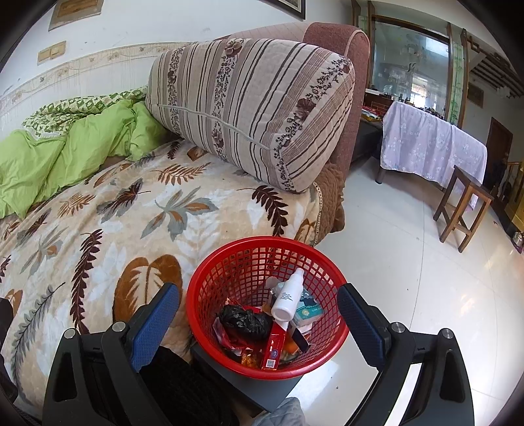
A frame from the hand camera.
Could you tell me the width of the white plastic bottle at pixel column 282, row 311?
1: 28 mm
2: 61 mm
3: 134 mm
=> 1
